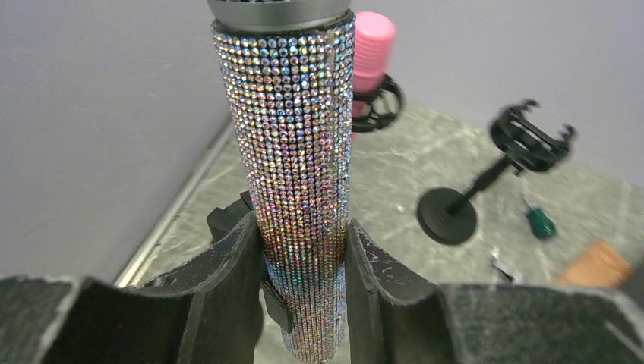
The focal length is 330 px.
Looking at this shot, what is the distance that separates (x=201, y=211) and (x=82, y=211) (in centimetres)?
17.2

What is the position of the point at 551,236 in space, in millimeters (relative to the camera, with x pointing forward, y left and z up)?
(561, -399, -90)

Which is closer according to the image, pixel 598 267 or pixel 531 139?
pixel 531 139

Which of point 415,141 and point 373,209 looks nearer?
point 373,209

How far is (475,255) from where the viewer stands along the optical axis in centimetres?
54.7

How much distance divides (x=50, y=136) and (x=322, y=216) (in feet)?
1.02

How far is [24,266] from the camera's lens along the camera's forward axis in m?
0.32

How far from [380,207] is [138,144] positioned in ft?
1.25

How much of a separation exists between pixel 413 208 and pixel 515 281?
0.19 m

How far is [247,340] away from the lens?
100 millimetres

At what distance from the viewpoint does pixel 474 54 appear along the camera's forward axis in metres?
0.60

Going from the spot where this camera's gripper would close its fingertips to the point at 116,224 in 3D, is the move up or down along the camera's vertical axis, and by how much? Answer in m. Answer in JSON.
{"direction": "down", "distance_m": 0.036}

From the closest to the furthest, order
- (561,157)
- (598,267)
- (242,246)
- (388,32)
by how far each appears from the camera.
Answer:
(242,246), (388,32), (561,157), (598,267)

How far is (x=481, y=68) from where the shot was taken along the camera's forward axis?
24.10 inches

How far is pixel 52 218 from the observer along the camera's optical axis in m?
0.33

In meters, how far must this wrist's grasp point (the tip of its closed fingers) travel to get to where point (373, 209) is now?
0.43

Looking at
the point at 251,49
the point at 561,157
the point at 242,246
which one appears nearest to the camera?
the point at 251,49

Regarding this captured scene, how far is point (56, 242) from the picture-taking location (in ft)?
1.15

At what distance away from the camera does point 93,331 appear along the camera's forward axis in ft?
0.12

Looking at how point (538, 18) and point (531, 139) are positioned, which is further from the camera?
point (538, 18)

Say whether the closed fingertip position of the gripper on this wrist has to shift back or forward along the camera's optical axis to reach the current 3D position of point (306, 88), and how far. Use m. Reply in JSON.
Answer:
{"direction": "back", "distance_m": 0.066}

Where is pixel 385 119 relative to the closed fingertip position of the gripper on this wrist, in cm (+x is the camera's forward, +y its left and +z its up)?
(17.1, -6.9, 8.1)

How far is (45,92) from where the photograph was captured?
27.7 centimetres

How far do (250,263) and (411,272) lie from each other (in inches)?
1.95

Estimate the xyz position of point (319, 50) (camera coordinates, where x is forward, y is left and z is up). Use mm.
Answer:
(79, 0, 32)

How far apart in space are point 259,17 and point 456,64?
2.120 feet

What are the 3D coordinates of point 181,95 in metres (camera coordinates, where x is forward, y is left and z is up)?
(0.470, 0.202, 0.128)
